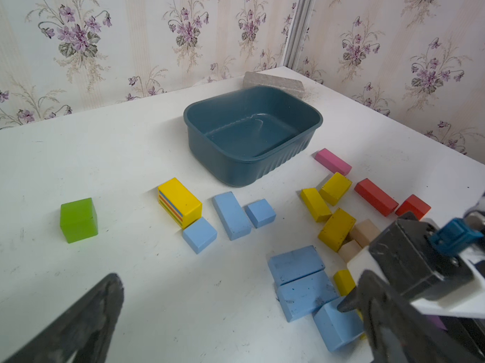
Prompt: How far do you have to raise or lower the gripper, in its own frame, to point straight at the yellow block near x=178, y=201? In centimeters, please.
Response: down by 10

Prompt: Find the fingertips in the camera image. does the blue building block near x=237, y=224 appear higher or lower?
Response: higher

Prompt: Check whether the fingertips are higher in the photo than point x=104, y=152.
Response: no

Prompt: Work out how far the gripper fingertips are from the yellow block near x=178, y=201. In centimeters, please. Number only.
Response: 21

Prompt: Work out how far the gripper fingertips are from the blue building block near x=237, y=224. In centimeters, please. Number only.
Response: 21

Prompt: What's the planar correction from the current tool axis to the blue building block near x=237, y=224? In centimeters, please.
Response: left by 1, down by 13

